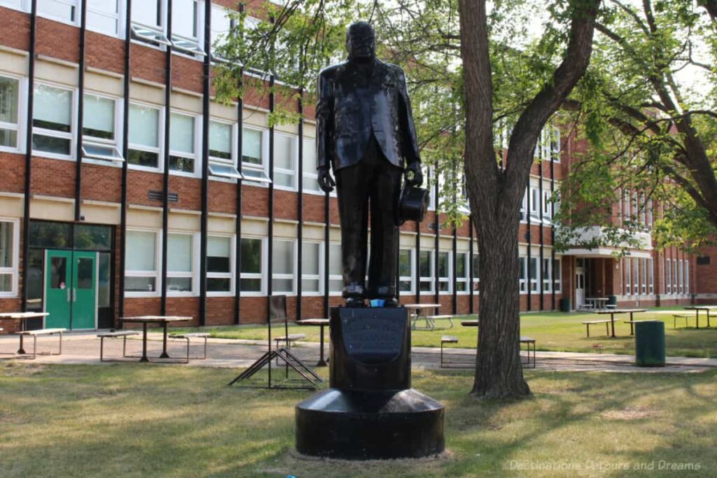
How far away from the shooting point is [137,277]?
2345cm

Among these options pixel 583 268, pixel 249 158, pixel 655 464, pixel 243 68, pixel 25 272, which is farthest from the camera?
pixel 583 268

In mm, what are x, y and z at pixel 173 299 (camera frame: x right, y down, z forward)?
(-5572, 1812, 24312)

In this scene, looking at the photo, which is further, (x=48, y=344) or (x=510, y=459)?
(x=48, y=344)

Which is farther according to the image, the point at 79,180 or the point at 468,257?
the point at 468,257

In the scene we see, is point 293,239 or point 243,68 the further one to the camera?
point 293,239

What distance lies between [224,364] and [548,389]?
5.58 metres

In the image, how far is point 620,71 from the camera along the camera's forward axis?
18.0 m

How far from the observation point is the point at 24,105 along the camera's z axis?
20531 mm

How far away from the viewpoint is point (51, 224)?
69.6 feet

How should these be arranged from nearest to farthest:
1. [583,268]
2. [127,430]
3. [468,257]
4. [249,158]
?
[127,430]
[249,158]
[468,257]
[583,268]

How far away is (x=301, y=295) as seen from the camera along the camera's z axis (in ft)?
94.6

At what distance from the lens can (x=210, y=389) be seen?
33.7 feet

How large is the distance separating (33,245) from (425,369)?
12.4m

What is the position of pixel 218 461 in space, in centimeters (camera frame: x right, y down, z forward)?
(-106, 168, 611)

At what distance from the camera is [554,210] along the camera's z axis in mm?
46062

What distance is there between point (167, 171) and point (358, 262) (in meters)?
18.0

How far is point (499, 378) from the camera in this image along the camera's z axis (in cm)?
955

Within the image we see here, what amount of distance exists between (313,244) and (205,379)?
18566 mm

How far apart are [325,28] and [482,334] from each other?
20.2 ft

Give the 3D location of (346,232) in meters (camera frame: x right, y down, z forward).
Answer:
(-0.10, -0.06, 7.09)

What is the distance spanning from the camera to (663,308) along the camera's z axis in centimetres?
5291

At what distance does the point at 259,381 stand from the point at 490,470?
232 inches
